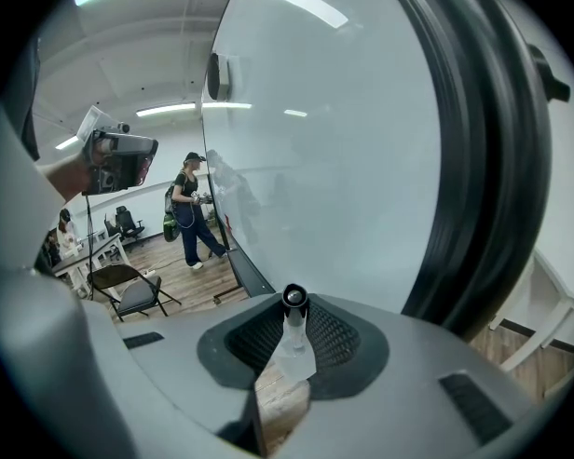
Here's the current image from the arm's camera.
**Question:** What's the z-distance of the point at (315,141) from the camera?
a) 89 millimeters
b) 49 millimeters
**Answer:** a

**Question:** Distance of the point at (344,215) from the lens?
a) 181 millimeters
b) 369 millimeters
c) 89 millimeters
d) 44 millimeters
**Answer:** c

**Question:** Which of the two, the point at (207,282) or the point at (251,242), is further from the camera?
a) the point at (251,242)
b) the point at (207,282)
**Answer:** b

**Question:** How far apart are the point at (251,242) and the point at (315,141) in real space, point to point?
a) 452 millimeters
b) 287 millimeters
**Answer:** b

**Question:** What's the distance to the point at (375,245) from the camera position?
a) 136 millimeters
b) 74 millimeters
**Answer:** b

